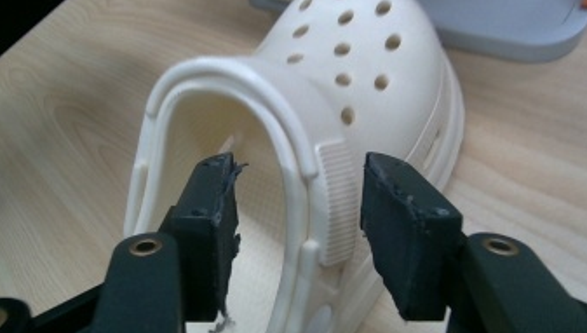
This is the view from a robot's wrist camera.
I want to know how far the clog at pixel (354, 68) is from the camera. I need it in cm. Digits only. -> 14.0
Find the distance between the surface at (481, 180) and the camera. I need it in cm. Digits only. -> 18.5
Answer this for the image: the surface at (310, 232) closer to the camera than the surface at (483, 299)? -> Nope
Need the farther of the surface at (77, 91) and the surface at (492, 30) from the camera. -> surface at (77, 91)
